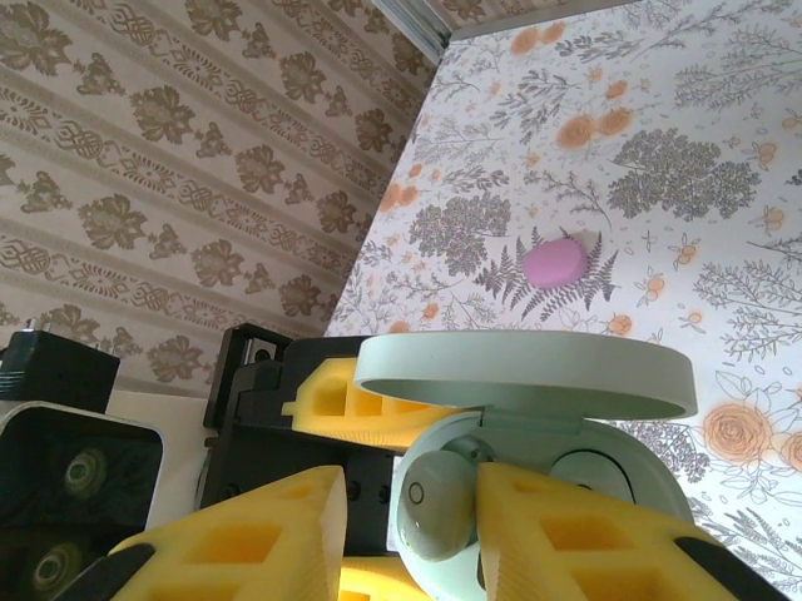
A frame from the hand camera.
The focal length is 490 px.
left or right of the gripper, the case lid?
Right
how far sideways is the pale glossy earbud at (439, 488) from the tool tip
5 mm right
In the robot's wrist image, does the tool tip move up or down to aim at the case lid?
Up
